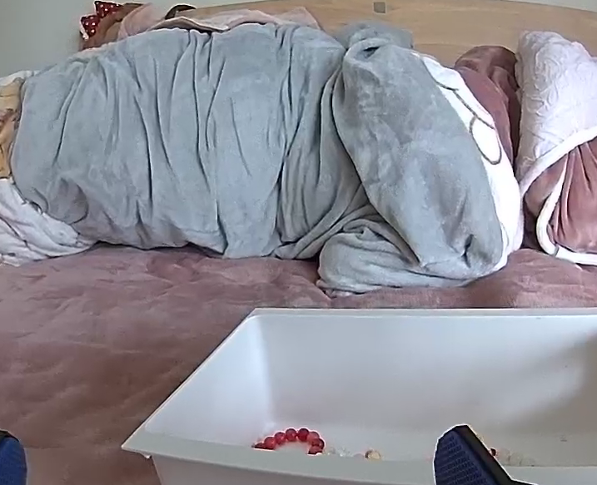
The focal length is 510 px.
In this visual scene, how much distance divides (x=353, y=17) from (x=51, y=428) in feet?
3.940

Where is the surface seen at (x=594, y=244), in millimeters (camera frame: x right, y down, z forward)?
(480, -7, 729)

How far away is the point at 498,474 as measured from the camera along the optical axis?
0.091 metres

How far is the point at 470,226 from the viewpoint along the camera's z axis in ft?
2.042

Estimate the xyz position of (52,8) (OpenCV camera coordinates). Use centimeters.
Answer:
(-77.1, -79.5, 141.9)

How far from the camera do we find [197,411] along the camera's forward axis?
302 mm

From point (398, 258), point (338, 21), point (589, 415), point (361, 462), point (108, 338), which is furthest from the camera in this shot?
point (338, 21)

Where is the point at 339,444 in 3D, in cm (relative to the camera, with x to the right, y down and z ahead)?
(3.4, 15.4, 37.1)

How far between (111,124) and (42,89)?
7.38 inches

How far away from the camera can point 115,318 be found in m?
0.627

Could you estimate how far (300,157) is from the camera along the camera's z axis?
2.579 ft

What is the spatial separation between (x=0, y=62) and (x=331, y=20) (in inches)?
45.14

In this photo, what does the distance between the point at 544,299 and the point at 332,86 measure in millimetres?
457

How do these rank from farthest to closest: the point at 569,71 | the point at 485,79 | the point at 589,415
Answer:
1. the point at 485,79
2. the point at 569,71
3. the point at 589,415

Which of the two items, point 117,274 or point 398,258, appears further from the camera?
point 117,274

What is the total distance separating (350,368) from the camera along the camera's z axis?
1.233ft

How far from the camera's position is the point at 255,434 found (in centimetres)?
38.2

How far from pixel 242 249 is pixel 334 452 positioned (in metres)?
0.536

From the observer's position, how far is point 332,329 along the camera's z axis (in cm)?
37.2

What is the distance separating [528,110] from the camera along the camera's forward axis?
75.1 cm

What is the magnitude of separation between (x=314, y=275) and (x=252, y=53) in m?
0.402

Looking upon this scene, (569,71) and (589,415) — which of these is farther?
(569,71)

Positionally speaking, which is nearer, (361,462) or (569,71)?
(361,462)
